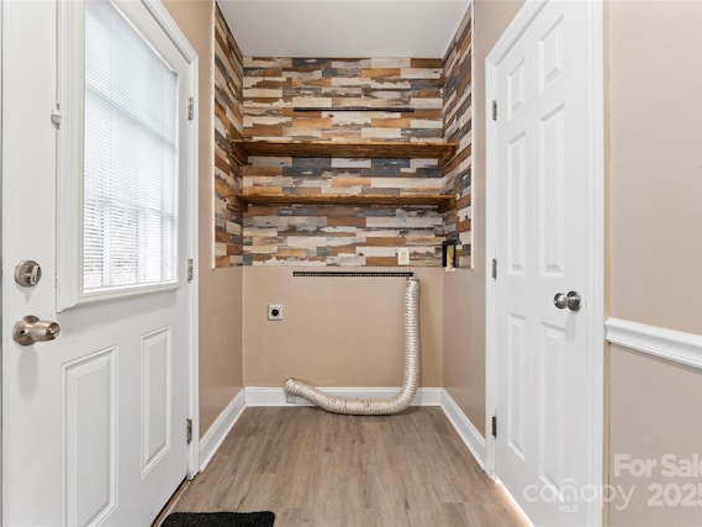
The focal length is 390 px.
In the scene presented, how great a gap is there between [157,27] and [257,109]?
1.31m

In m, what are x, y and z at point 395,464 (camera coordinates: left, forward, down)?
(-0.23, 2.00, 1.04)

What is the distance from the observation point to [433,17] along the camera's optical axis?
238 cm

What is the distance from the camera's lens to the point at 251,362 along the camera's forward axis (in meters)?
2.80

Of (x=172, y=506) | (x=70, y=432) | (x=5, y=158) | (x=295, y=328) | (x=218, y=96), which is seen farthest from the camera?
(x=295, y=328)

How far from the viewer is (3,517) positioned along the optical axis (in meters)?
0.85

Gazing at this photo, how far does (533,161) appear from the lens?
5.03 feet

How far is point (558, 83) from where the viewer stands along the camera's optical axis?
135 centimetres

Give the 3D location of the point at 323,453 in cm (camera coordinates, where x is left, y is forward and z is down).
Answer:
(15, 211, 103)

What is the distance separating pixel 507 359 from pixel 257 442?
147 centimetres

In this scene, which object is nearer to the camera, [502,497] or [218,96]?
[502,497]

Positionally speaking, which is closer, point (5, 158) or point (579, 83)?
point (5, 158)

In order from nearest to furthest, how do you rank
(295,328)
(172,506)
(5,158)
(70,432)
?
1. (5,158)
2. (70,432)
3. (172,506)
4. (295,328)

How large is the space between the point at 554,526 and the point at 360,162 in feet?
7.54

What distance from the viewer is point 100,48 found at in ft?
3.90

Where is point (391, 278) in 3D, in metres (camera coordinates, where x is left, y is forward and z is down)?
(-0.29, 2.82, 0.11)

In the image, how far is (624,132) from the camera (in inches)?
41.4

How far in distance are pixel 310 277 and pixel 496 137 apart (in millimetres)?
1544

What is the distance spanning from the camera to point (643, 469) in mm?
992

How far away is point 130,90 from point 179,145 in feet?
1.34

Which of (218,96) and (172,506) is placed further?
(218,96)

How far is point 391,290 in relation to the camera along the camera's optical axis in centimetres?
283

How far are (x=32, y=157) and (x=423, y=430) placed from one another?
7.58 ft
